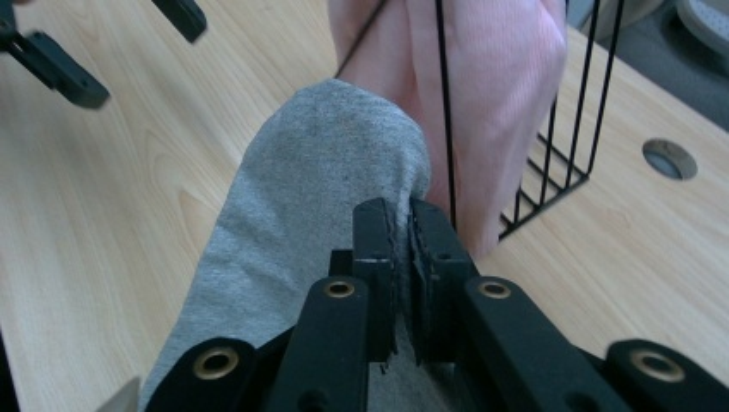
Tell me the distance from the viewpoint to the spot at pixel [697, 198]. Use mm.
It's 325 mm away.
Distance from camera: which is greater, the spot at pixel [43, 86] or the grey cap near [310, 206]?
The spot at pixel [43, 86], I'd say.
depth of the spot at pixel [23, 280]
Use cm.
Looks like 24.4 cm.
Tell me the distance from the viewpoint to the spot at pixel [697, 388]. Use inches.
That's 1.9 in.
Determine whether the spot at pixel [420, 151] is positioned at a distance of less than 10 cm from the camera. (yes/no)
No
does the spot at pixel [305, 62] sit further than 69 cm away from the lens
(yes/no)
No
